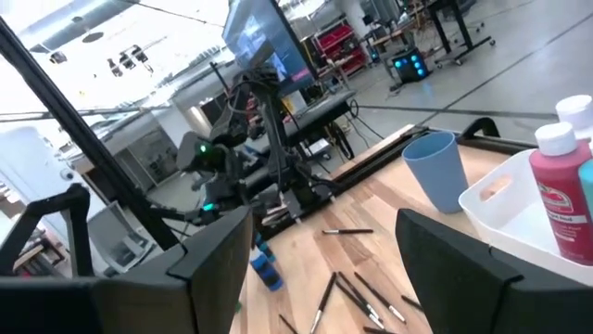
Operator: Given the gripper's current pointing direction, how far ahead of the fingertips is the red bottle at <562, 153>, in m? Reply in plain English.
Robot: In the pointing direction, the distance still to close between the jaws and the red bottle at <562, 153> is 0.17 metres.
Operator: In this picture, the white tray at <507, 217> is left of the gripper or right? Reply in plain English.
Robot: Relative to the end effector, the white tray at <507, 217> falls on the right.
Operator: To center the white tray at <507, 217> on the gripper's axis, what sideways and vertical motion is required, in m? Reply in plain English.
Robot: The sideways and vertical offset from the gripper's axis to the white tray at <507, 217> is 0.29 metres right and 0.16 metres down.
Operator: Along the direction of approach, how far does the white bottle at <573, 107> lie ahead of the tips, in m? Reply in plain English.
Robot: The approach depth from the fingertips to the white bottle at <573, 107> is about 0.21 metres.
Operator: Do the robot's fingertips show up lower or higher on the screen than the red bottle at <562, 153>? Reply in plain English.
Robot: In the 2D image, the robot's fingertips appear lower than the red bottle at <562, 153>.
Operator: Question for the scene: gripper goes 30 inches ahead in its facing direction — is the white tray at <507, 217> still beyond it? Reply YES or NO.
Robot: NO.
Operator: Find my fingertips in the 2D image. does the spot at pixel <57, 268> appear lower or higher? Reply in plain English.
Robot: The spot at pixel <57, 268> is lower in the 2D image.
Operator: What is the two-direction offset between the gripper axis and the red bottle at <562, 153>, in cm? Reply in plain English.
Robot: The in-plane displacement from the gripper axis to the red bottle at <562, 153> amounts to 24 centimetres right and 3 centimetres down.
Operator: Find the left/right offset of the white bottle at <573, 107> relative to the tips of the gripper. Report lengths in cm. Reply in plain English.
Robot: The left/right displacement of the white bottle at <573, 107> relative to the tool tip is 26 centimetres right.
